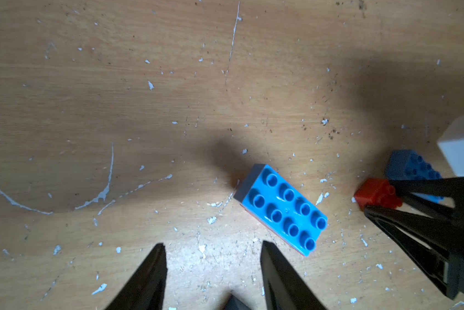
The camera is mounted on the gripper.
### Facing the lens head-on, would the small red-orange brick @ 375,196 be off to your right or left?
[A] left
[B] right
[A] left

### If the image is given a quarter turn counterclockwise, would the small red-orange brick @ 375,196 end up above or below the long light blue brick @ 283,208?
[A] below
[B] above
[B] above

